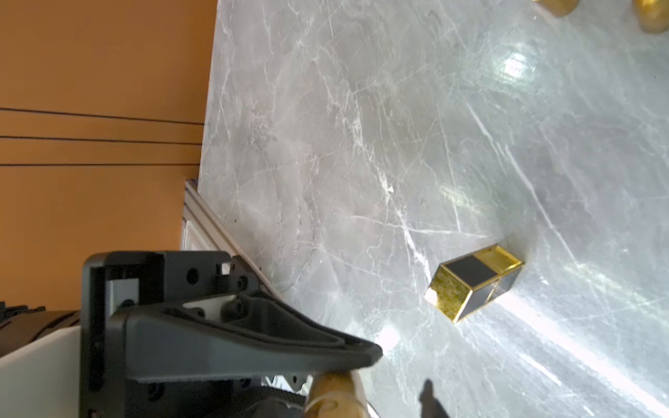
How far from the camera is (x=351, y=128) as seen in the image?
0.341m

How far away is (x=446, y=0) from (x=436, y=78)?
5.1cm

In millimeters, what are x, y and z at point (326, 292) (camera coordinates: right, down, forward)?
(-8, 85, 389)

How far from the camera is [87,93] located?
0.517 metres

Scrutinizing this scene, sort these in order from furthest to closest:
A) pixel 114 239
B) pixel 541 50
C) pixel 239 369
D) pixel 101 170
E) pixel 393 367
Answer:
pixel 114 239 > pixel 101 170 > pixel 393 367 > pixel 541 50 > pixel 239 369

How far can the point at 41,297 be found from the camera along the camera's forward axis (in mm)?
596

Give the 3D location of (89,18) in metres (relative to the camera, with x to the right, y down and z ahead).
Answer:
(-0.317, -0.231, 0.481)

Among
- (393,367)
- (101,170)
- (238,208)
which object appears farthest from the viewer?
(101,170)

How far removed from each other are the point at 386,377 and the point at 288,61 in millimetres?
330

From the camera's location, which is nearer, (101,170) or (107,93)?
(107,93)

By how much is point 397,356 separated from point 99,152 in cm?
52.1

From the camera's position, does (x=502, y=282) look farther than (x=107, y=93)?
No

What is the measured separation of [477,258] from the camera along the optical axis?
21.4cm

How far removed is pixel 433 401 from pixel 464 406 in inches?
8.63

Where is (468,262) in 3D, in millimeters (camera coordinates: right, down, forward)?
(80, 30, 207)

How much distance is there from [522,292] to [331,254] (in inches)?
7.63

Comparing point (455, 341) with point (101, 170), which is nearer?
point (455, 341)

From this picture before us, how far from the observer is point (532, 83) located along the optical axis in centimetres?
21.9

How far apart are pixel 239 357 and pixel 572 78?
0.735 feet

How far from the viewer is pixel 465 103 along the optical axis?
253 millimetres

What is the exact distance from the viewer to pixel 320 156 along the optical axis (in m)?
0.379

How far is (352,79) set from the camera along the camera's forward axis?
33.6 cm

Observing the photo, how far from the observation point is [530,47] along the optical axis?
21.8 cm
